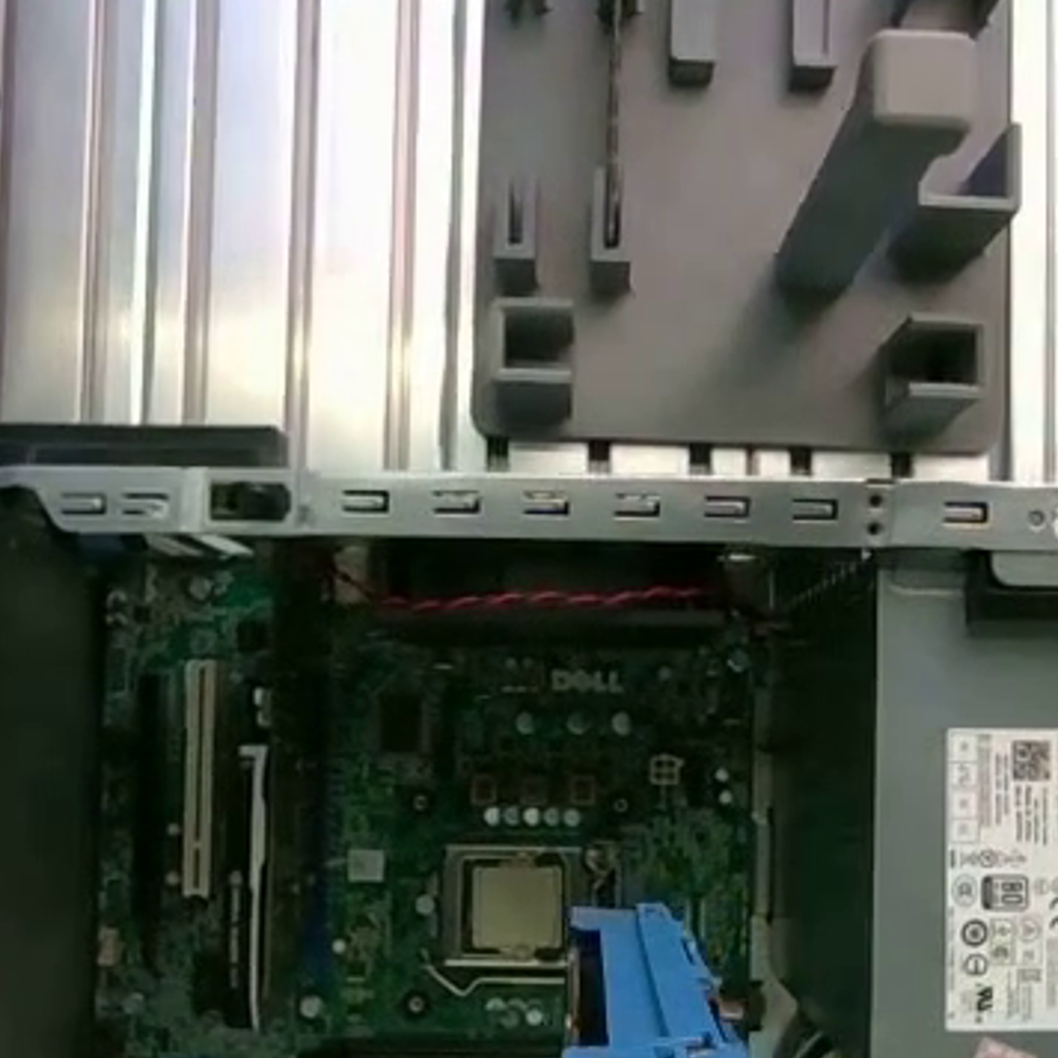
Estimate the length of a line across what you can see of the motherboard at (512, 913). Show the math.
True span ≈ 24.2 cm
Endpoints: (101, 896), (751, 924)
Span in the image = √((751 − 101)² + (924 − 896)²) = 651 px
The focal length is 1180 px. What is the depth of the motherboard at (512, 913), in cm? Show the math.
Distance = focal length × true span ÷ span in the image = 1180 × 24.2 ÷ 651 = 43.9 cm
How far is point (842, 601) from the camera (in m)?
0.342
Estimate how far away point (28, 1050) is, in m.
0.358
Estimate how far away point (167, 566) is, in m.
0.439
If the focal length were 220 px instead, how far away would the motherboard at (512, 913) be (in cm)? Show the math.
Distance = focal length × true span ÷ span in the image = 220 × 24.2 ÷ 651 = 8.2 cm
